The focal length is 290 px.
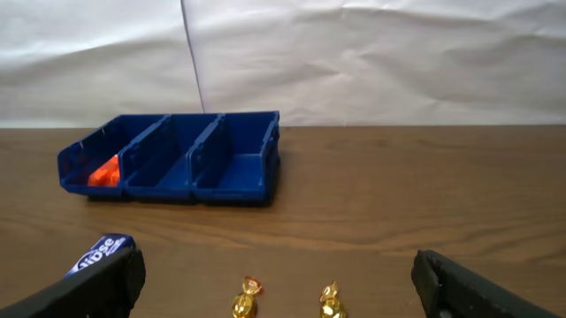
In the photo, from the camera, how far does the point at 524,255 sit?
0.968 feet

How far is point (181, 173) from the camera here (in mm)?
475

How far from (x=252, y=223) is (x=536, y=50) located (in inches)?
21.71

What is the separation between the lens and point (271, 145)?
40.5 centimetres

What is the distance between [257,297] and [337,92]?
1.307 ft

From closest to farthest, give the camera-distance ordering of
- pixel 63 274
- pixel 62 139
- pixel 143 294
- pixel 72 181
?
pixel 143 294 < pixel 63 274 < pixel 72 181 < pixel 62 139

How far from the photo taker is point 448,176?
424 millimetres

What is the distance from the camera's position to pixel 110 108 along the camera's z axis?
64.8 cm

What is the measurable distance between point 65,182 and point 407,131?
1.902 ft

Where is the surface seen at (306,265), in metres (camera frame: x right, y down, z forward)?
(0.026, 0.109, 0.304)

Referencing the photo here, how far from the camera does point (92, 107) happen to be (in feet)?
2.151

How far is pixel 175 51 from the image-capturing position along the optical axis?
555mm

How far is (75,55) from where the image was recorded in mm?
597

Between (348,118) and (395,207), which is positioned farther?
(348,118)

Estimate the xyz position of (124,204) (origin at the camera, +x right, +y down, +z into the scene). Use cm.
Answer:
(-22.7, 6.2, 41.6)

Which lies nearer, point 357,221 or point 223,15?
point 357,221

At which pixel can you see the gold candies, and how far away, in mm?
(248, 299), 262 mm

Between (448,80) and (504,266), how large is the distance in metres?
0.362
